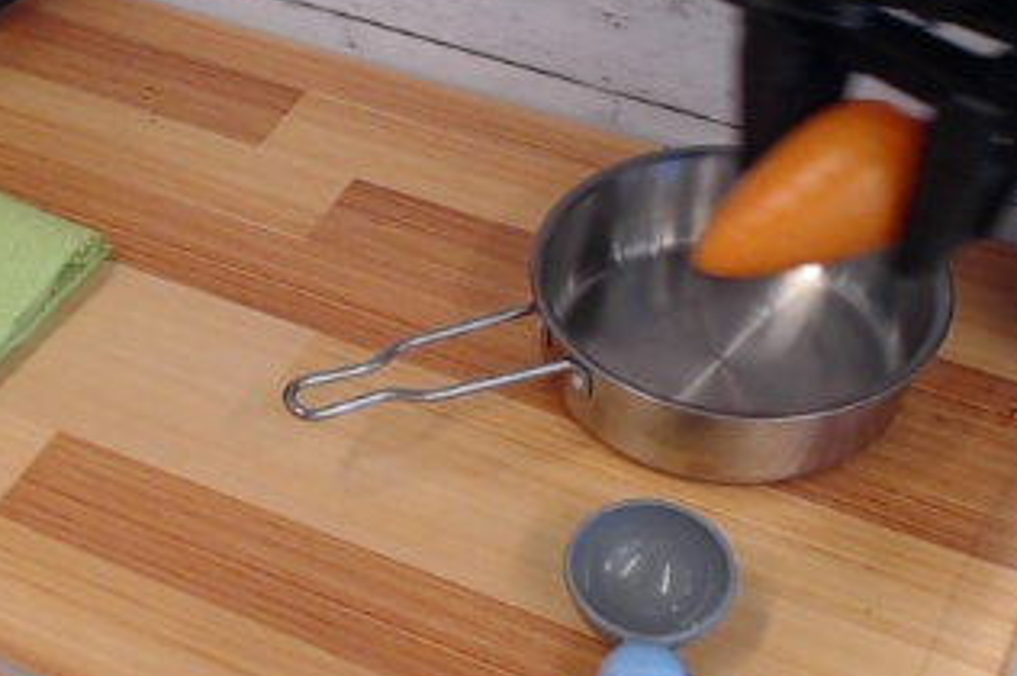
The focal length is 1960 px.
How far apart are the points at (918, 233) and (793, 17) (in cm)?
5.4
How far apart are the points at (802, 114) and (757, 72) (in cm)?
1.8
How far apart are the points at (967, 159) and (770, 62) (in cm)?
5.2
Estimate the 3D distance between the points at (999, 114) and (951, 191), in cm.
2.3
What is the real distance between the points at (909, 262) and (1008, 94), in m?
0.049
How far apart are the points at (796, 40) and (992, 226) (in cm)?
6.2
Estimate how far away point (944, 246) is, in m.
0.423
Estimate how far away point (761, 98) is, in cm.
44.3
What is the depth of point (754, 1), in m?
0.430
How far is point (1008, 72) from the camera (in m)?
0.397
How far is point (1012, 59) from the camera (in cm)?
39.9
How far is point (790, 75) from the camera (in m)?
0.435
